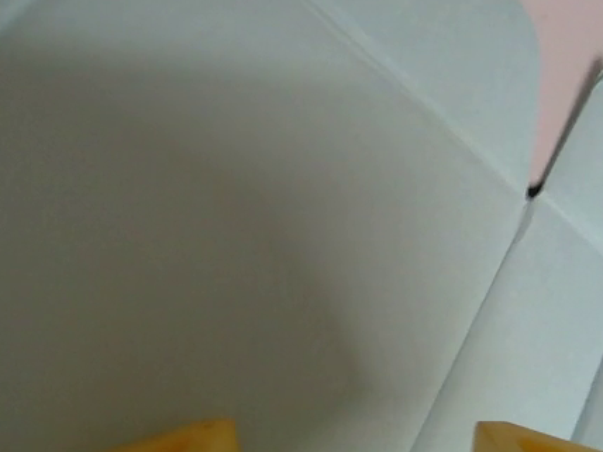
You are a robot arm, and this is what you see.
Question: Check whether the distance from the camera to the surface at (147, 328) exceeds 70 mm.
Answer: yes

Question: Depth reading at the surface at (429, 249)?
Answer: 117 mm

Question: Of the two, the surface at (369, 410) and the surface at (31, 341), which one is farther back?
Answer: the surface at (369, 410)

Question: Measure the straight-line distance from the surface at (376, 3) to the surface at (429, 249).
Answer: 53 mm

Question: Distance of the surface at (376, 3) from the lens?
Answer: 117 mm

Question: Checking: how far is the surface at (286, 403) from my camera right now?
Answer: 102 mm

